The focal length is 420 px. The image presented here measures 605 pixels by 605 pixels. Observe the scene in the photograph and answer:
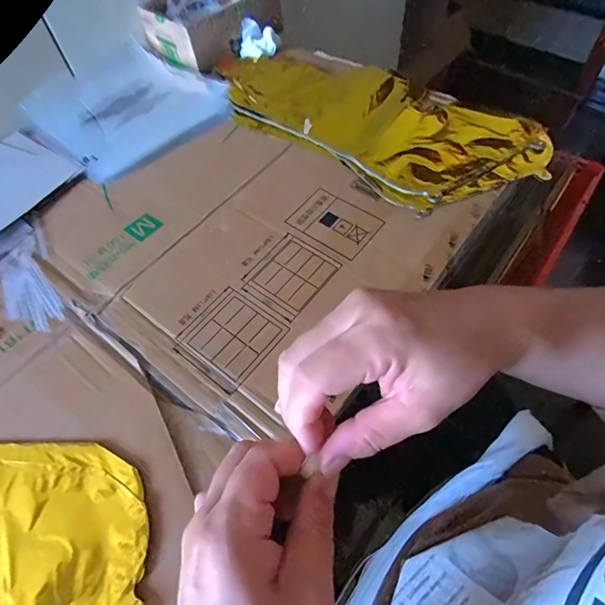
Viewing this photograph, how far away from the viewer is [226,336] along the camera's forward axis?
39.2 centimetres

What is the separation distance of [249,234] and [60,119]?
1.239 feet

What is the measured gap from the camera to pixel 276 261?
1.429ft

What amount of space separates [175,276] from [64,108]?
1.279ft

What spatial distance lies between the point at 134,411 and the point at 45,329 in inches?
5.35

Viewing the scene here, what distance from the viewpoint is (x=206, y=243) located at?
0.455m

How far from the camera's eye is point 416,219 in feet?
1.498

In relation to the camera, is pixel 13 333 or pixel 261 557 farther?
pixel 13 333

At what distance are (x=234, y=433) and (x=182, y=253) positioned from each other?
0.671 ft

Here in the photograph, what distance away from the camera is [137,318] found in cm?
40.7

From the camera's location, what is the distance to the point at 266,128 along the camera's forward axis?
1.825ft

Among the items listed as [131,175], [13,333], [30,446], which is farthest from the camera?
[131,175]

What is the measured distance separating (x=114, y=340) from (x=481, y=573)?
1.178 ft

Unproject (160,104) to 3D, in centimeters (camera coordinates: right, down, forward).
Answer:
(-20.8, -29.1, 61.4)

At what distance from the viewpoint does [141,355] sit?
0.387 m

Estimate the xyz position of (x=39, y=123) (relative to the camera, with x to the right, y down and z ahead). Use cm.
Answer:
(-37.9, -25.8, 60.3)

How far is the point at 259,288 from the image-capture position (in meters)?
0.419

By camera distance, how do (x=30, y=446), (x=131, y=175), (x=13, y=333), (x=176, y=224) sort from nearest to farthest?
(x=30, y=446), (x=13, y=333), (x=176, y=224), (x=131, y=175)

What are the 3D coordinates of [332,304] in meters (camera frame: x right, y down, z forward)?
(0.029, 0.002, 0.401)

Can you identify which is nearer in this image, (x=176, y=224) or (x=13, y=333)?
(x=13, y=333)

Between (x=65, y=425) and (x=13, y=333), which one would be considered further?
(x=13, y=333)

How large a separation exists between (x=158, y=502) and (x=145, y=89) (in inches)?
23.01

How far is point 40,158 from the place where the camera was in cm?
55.0
